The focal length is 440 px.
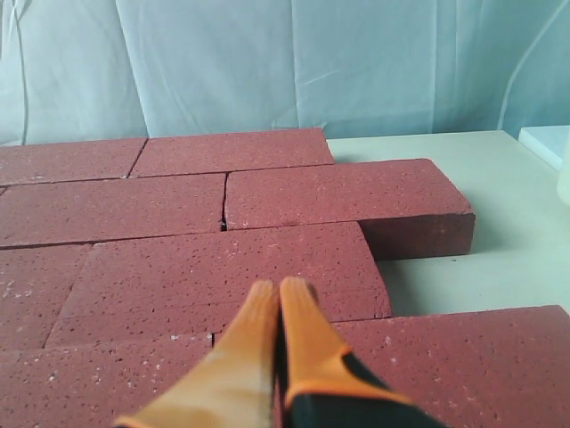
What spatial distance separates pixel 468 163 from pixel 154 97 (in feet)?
1.53

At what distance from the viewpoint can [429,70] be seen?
0.66 meters

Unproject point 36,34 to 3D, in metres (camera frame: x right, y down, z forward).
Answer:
(-0.348, -0.227, 0.625)

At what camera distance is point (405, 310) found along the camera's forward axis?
1.223 feet

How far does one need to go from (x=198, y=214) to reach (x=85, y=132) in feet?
1.22

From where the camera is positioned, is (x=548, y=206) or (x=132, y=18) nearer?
(x=548, y=206)

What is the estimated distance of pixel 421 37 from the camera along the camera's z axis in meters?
0.64

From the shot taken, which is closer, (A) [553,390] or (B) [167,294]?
(A) [553,390]

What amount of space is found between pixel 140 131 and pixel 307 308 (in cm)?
65.0

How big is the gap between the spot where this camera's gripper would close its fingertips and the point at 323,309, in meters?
0.20

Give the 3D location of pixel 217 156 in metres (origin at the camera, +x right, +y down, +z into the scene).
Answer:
(-0.081, -0.048, 0.538)

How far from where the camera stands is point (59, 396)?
0.842ft

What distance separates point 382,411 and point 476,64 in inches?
27.31

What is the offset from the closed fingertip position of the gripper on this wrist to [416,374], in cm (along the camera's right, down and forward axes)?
(7.9, 7.4, 14.2)

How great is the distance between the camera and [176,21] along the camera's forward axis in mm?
618

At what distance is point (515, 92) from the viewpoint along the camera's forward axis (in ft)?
2.25

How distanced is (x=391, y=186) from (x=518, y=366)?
0.729 feet

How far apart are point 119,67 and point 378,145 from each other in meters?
0.40

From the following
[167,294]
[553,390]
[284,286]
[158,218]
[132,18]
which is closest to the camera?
[284,286]

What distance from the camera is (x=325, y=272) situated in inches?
13.44

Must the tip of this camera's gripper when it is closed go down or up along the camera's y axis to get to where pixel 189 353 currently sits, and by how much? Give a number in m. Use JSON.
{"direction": "down", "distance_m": 0.068}

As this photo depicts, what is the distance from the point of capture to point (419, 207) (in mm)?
419

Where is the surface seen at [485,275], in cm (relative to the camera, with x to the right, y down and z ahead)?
(18.5, 7.4, 40.6)

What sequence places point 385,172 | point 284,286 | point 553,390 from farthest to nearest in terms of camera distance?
point 385,172 → point 553,390 → point 284,286

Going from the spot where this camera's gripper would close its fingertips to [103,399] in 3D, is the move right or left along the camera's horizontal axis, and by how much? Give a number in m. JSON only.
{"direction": "left", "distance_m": 0.102}

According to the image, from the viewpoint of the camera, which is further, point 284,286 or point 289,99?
point 289,99

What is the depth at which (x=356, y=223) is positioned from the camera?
40.0 centimetres
